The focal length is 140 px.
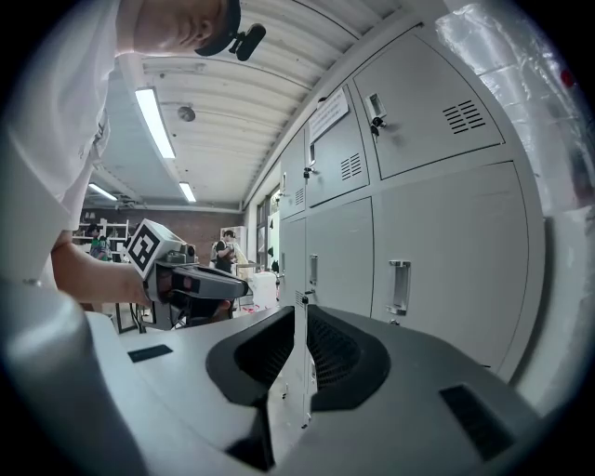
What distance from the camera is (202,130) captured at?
1.475m

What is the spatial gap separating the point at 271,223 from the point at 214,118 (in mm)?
2287

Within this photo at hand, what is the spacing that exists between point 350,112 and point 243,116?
1786 millimetres

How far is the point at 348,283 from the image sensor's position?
0.353 m

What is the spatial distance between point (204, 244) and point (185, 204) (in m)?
1.432

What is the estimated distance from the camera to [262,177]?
273.3 centimetres

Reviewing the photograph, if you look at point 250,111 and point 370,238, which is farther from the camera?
point 250,111

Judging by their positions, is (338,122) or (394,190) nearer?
(394,190)

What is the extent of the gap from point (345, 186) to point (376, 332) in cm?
38.1

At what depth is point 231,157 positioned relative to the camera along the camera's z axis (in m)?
2.219

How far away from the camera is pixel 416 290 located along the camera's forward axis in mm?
204

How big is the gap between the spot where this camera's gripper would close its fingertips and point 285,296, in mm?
647

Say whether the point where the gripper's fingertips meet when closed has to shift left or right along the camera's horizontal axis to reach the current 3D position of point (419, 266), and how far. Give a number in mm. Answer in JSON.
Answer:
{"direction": "right", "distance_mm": 227}

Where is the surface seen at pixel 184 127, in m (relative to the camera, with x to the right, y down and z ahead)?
(-1.583, -1.533, 1.332)

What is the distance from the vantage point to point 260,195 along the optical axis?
137.86 inches

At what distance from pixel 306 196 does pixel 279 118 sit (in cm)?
168.4

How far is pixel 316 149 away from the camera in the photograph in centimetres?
49.3

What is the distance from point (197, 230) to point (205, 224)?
0.326 meters

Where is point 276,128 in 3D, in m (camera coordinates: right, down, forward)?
(-0.297, -1.522, 1.667)

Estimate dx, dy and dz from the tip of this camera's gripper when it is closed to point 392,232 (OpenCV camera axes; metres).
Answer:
(0.201, -0.062, 0.149)

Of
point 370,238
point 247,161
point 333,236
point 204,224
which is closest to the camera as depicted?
point 370,238

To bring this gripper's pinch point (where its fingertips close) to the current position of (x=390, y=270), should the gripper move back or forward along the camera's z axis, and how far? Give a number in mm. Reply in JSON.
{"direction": "forward", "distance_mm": 150}

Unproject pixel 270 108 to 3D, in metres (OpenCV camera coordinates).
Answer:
(-0.334, -1.554, 1.319)

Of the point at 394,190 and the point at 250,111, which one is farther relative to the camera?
the point at 250,111

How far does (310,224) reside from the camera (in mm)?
526

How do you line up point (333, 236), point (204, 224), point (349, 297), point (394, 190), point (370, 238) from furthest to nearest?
point (204, 224) → point (333, 236) → point (349, 297) → point (370, 238) → point (394, 190)

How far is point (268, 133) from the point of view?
68.80 inches
